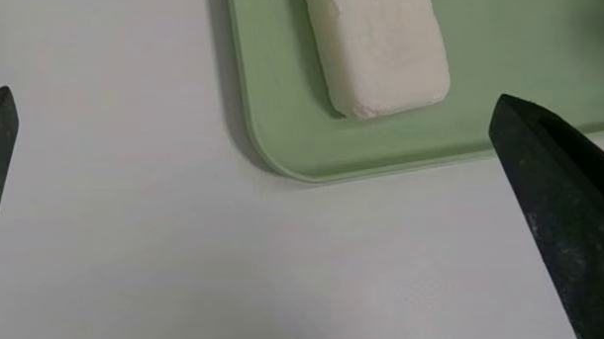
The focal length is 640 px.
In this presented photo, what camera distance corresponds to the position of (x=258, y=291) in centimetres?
31.3

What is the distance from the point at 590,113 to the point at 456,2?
0.361ft

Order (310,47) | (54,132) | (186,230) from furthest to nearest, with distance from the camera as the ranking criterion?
(310,47)
(186,230)
(54,132)

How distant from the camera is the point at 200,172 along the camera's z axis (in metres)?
0.303

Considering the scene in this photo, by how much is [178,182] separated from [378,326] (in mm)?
129

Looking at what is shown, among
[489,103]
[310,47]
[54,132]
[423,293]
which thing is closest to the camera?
[54,132]

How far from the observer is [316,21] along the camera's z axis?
12.55 inches

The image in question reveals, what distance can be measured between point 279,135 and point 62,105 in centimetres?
10.6

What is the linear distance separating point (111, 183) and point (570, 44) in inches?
11.26

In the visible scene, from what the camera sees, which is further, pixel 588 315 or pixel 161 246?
pixel 161 246

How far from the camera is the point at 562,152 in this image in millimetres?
112

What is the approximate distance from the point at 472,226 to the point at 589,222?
0.274 metres

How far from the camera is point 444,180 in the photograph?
36.3 cm

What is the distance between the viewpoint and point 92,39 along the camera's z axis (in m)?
0.282

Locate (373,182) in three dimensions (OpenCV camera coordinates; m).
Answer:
(0.036, 0.006, 0.344)

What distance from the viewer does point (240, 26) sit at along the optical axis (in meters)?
0.306

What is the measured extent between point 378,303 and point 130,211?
13.8 cm

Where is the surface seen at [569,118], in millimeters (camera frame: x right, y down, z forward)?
(155, -31, 401)

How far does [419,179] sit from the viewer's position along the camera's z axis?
35.6 cm

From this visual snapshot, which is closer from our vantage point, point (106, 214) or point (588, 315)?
point (588, 315)

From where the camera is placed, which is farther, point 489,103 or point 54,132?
point 489,103

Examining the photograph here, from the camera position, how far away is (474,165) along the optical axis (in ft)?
1.223

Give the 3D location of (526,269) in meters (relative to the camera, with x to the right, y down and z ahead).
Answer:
(0.123, 0.055, 0.384)
